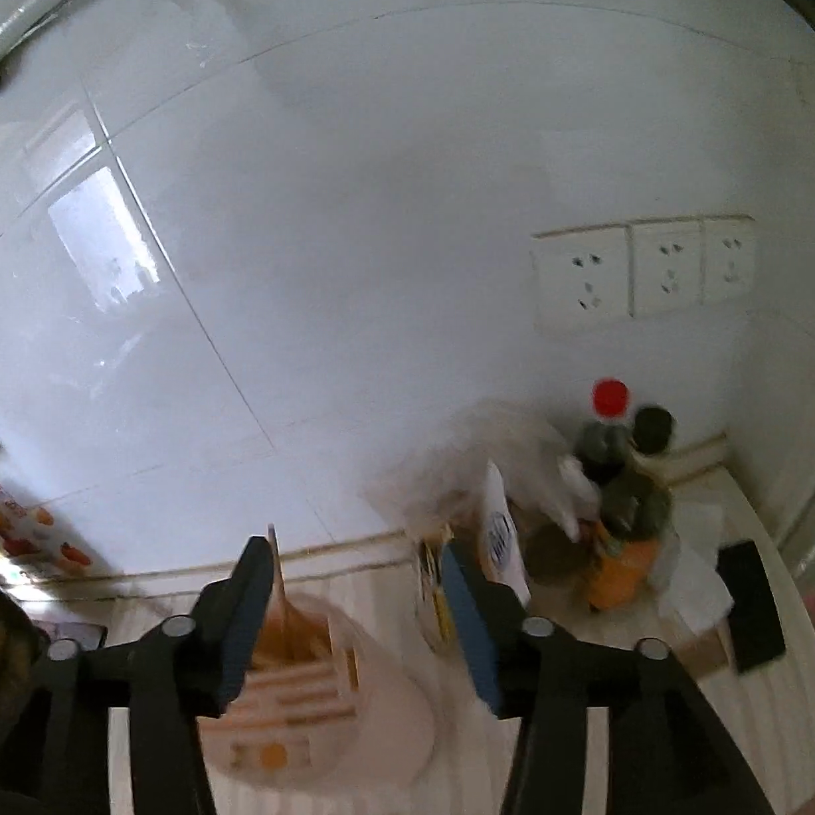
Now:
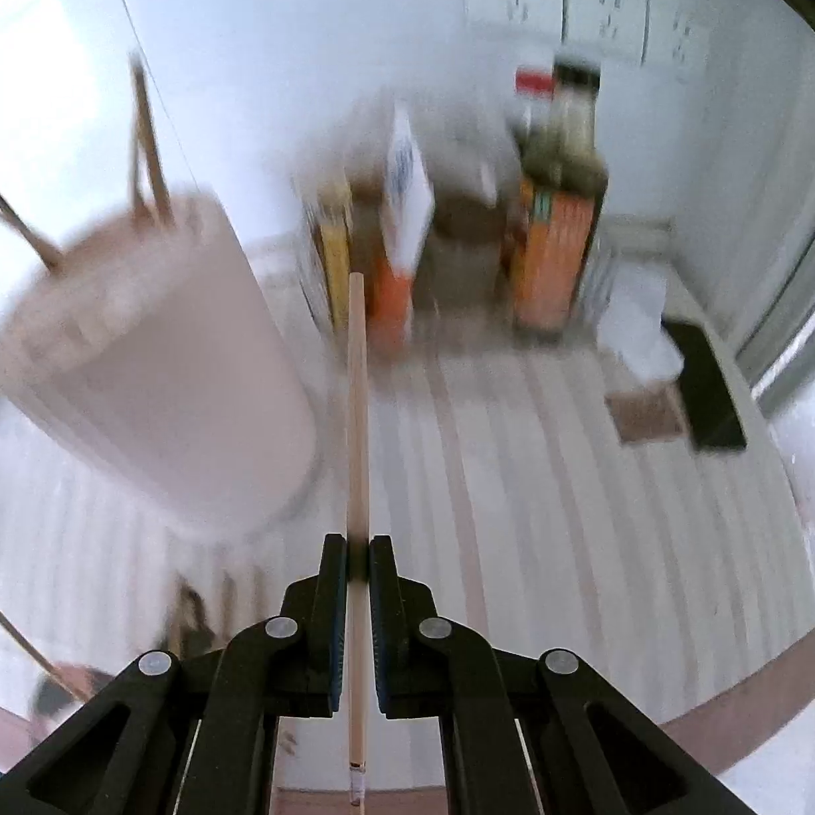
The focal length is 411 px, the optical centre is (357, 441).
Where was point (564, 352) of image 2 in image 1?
[632, 623]
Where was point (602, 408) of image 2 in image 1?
hidden
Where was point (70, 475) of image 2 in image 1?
hidden
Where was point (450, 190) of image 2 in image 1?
[538, 521]
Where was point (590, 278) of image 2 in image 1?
[654, 571]
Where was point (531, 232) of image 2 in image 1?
[605, 559]
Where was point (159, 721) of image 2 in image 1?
on the gripper
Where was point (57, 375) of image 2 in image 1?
[277, 785]
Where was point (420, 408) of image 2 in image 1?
hidden
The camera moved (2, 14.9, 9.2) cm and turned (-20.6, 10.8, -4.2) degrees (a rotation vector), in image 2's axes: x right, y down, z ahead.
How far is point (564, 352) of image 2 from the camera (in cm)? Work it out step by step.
In image 1: (632, 623)
Lens distortion: too large to triangulate
Estimated depth ≈ 33.2 cm
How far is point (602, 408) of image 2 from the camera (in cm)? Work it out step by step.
In image 1: hidden, so can't triangulate
Estimated depth ≈ 30.3 cm
